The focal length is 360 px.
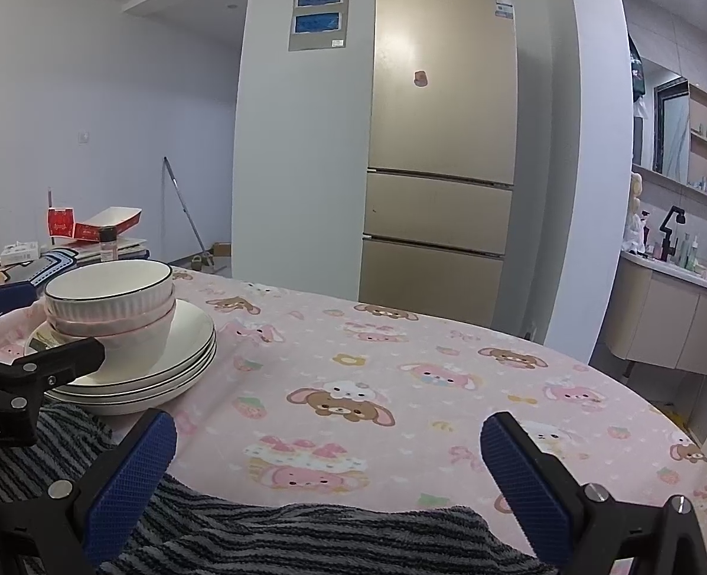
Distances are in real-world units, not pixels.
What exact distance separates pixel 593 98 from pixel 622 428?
50.18 inches

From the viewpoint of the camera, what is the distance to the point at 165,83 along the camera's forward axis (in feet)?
8.377

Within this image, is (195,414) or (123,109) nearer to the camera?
(195,414)

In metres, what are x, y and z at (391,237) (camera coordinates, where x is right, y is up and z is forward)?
(0.139, 0.182, 1.319)

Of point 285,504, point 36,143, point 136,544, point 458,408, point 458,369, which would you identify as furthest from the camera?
point 36,143

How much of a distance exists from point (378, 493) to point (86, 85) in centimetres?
302.5

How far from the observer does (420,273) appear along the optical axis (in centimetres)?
131.9

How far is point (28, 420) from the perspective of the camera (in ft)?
0.288

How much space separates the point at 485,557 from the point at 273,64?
2189 mm

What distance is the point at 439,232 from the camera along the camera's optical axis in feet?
4.141

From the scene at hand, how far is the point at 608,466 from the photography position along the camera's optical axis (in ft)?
0.792

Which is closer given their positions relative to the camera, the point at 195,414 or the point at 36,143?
the point at 195,414

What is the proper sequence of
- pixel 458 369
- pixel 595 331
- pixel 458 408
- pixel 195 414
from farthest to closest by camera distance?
1. pixel 595 331
2. pixel 458 369
3. pixel 458 408
4. pixel 195 414

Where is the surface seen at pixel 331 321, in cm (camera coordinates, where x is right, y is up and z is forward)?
(-3.1, -4.8, 51.4)

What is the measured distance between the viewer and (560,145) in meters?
1.317

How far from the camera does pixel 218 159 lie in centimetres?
353.8

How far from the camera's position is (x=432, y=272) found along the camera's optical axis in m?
1.305

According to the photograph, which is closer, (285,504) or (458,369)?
(285,504)

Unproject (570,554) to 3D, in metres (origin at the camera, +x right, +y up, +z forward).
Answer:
(0.048, -0.055, 0.051)

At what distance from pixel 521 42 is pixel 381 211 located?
1.222 m

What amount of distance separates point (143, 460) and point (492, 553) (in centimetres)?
16.6

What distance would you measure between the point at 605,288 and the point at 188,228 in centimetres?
345.1

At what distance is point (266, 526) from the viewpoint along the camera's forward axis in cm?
14.5
